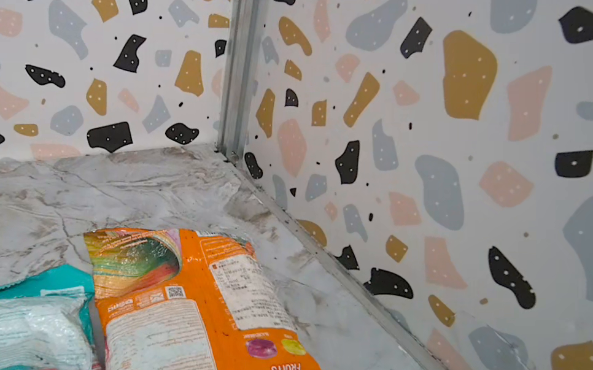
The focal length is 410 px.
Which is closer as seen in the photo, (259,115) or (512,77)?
(512,77)

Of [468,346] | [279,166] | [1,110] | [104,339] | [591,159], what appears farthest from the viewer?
[279,166]

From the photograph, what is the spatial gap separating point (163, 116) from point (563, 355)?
43.3cm

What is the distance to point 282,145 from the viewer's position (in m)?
0.502

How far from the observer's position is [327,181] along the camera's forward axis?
1.478 feet

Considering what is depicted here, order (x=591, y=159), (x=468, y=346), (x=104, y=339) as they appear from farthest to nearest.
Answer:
(x=468, y=346)
(x=591, y=159)
(x=104, y=339)

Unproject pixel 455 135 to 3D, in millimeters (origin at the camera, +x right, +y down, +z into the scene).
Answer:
(109, -31, 344)

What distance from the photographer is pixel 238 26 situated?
0.504 meters

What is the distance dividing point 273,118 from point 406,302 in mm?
244

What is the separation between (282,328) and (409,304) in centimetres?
17.8

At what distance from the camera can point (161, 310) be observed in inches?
8.89

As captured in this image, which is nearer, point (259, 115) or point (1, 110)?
point (1, 110)

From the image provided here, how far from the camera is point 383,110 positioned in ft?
1.281

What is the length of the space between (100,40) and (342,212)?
0.311 metres

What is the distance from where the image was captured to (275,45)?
0.497 metres

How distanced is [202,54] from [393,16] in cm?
23.1

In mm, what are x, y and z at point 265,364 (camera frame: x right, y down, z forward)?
(-17, 91, 219)

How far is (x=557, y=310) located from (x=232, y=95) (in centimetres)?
38.2

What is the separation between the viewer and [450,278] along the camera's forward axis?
0.357 m

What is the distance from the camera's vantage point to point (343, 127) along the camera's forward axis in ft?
1.402

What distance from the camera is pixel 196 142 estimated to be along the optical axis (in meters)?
0.554

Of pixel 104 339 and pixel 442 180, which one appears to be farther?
pixel 442 180

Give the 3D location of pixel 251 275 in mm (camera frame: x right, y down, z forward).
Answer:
(-30, 55, 266)
